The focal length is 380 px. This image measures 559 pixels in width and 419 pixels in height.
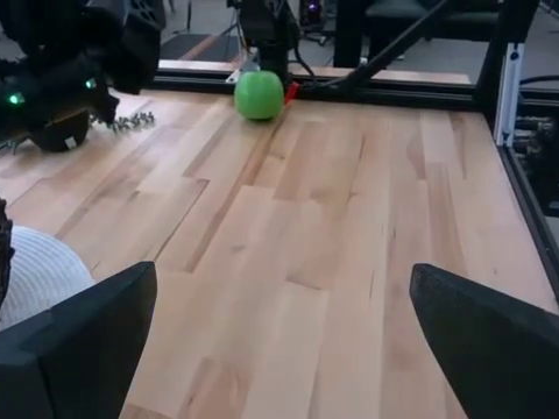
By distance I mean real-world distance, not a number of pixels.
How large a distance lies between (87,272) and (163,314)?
107mm

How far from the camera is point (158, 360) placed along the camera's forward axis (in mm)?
318

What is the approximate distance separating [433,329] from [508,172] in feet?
1.76

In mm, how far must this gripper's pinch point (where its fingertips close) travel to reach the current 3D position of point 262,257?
319

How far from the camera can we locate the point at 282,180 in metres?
0.55

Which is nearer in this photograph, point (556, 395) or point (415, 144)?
point (556, 395)

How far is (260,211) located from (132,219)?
16.4 cm

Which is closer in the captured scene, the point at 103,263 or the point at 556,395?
the point at 556,395

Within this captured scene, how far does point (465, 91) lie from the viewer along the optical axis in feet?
2.27

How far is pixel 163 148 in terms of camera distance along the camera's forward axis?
61.5 centimetres

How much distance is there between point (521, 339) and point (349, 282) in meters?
0.34

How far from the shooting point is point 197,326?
348 mm

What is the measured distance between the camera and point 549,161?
633 millimetres

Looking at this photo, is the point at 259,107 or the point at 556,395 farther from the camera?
the point at 259,107

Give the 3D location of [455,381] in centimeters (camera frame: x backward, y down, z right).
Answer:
(-9.0, 4.0, 4.1)

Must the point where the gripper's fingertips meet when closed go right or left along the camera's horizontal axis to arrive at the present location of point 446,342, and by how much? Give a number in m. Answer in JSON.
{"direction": "right", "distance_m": 0.038}

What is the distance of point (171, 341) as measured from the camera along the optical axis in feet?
1.09

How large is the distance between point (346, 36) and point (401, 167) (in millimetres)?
606

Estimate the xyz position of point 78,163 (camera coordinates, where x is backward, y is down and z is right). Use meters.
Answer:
(-0.566, -0.072, -0.314)

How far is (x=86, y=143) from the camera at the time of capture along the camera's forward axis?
24.09 inches

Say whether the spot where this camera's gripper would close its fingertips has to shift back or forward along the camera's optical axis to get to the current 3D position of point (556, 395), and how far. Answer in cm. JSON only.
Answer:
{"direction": "back", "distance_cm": 4.4}

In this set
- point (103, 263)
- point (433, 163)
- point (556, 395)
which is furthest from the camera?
point (433, 163)

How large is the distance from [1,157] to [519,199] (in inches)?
29.66

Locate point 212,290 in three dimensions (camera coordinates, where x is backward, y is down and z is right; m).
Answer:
(-0.384, 0.083, -0.070)

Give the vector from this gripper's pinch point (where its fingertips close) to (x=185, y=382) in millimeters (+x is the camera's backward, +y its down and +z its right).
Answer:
(-194, 122, -79)

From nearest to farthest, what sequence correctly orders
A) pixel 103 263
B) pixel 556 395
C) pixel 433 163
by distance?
pixel 556 395
pixel 103 263
pixel 433 163

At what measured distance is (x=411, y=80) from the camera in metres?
0.75
